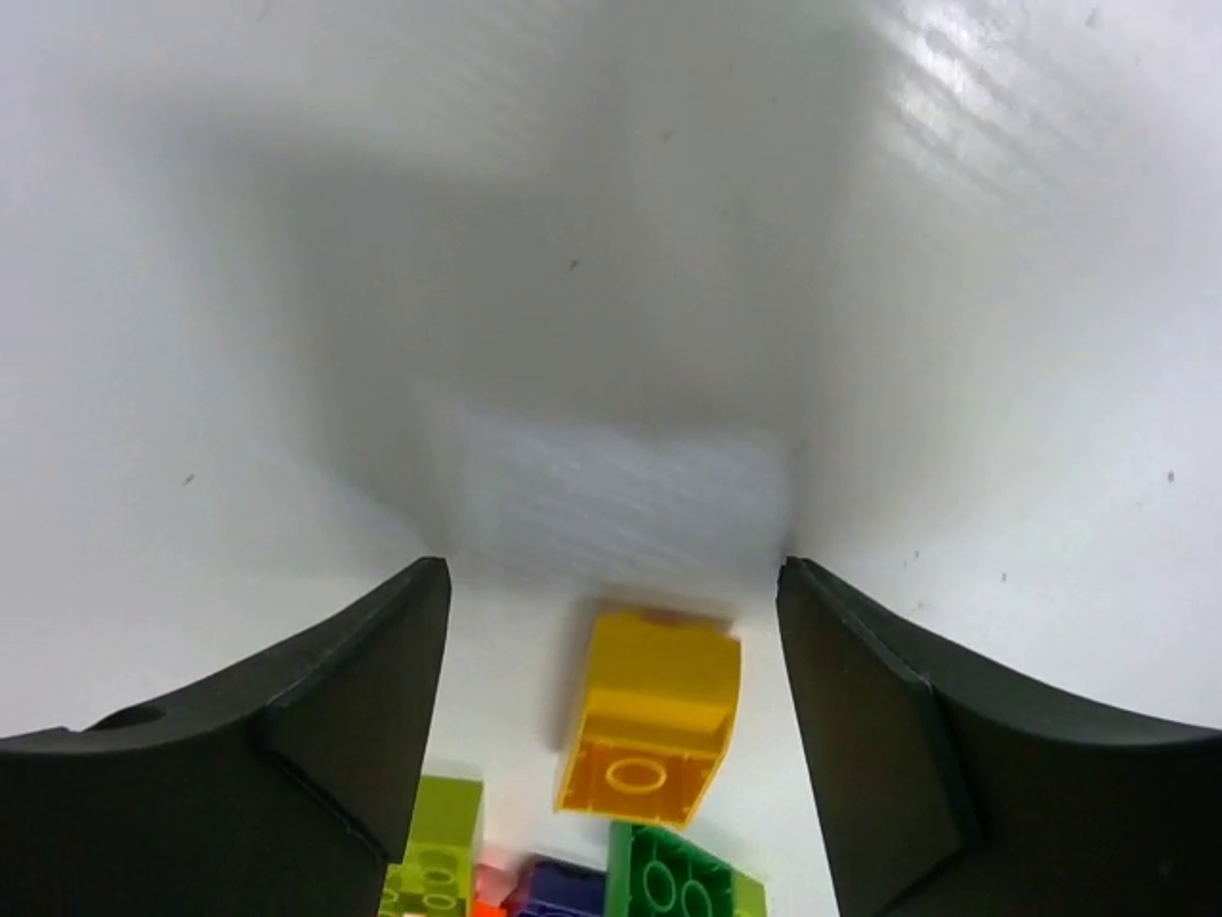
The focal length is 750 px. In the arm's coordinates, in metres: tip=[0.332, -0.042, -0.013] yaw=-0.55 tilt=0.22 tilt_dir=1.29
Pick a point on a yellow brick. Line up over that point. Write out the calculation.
Yellow brick: at (650, 717)
Spot straight below the gripper: (612, 557)
Error right in the image ≈ 0.009 m
Error up in the image ≈ -0.028 m
Image right, in the arm's axes = (cos(yaw), sin(yaw)) = (cos(-0.55), sin(-0.55)) = (0.853, -0.523)
Image up, in the arm's axes = (-sin(yaw), cos(yaw)) = (0.523, 0.853)
Move = error right * image right + error up * image up = 0.009 * (0.853, -0.523) + (-0.028) * (0.523, 0.853) = (-0.007, -0.029) m
Target = tip + move = (0.332, -0.042) + (-0.007, -0.029) = (0.325, -0.071) m
Length of the move = sqrt((-0.007)^2 + (-0.029)^2) = 0.030 m
Lined up before moving (within 0.02 m)? 0.030 >= 0.02, so no
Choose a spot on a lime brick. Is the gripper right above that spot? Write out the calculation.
Lime brick: at (436, 841)
Spot straight below the gripper: (612, 557)
Error right in the image ≈ -0.046 m
Error up in the image ≈ -0.089 m
Image right, in the arm's axes = (cos(yaw), sin(yaw)) = (cos(-0.55), sin(-0.55)) = (0.853, -0.523)
Image up, in the arm's axes = (-sin(yaw), cos(yaw)) = (0.523, 0.853)
Move = error right * image right + error up * image up = -0.046 * (0.853, -0.523) + (-0.089) * (0.523, 0.853) = (-0.086, -0.052) m
Target = tip + move = (0.332, -0.042) + (-0.086, -0.052) = (0.246, -0.094) m
Length of the move = sqrt((-0.086)^2 + (-0.052)^2) = 0.100 m
Lined up (within 0.02 m)? 0.100 >= 0.02, so no
